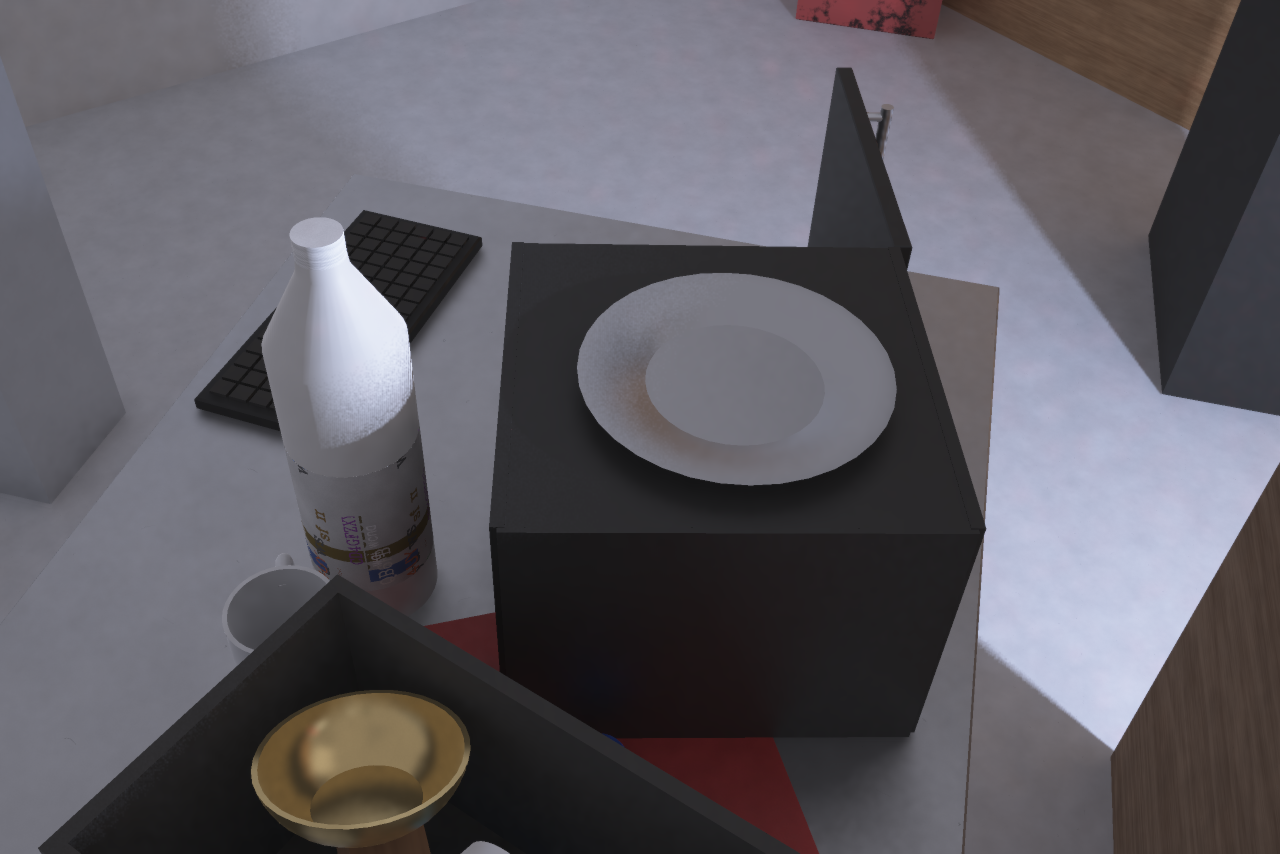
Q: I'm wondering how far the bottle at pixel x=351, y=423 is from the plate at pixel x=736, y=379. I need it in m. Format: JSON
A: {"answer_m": 0.238}
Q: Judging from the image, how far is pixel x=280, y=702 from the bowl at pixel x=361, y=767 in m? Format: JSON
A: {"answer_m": 0.060}
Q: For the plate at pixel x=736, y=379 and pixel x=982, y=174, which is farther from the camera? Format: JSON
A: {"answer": "pixel x=982, y=174"}
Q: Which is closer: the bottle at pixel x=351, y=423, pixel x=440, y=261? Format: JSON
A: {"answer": "bottle at pixel x=351, y=423"}
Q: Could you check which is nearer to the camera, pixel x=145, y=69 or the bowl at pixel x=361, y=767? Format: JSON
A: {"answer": "bowl at pixel x=361, y=767"}
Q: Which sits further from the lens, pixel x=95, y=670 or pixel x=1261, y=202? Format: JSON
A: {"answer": "pixel x=1261, y=202"}
